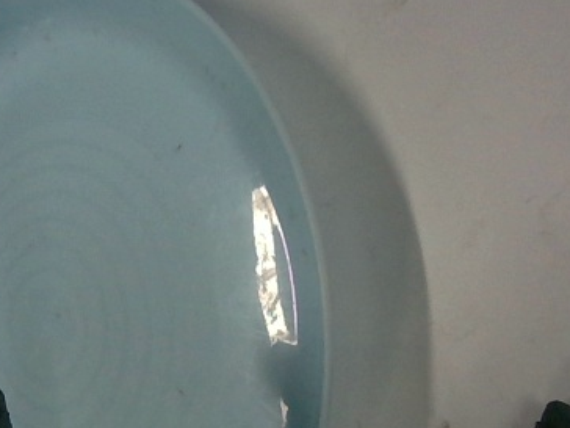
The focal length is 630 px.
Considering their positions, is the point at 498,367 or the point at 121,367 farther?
the point at 121,367

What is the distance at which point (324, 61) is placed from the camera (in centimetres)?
13.6

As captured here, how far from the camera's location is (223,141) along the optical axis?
0.143 meters

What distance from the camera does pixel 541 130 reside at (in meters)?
0.117

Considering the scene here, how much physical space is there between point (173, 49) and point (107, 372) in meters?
0.081

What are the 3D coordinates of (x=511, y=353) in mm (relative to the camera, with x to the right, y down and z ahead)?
(40, 25, 115)

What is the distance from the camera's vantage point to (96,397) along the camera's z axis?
0.154 m

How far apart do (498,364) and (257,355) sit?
0.158 feet

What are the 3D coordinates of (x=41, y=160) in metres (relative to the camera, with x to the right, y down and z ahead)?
(-0.068, -0.015, 0.172)

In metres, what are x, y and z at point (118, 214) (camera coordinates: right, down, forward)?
(-0.042, 0.000, 0.157)

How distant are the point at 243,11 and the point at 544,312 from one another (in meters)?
0.089

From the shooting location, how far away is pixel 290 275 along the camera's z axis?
13.2cm

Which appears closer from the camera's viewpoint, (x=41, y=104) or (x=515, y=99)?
(x=515, y=99)

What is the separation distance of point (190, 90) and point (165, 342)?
0.060 meters

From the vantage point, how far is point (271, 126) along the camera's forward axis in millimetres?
133

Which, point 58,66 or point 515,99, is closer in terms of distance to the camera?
point 515,99

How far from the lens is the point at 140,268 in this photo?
5.96 inches

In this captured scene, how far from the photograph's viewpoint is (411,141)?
12.7 centimetres

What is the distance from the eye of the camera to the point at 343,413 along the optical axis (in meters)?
0.126

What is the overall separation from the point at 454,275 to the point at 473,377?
19 mm
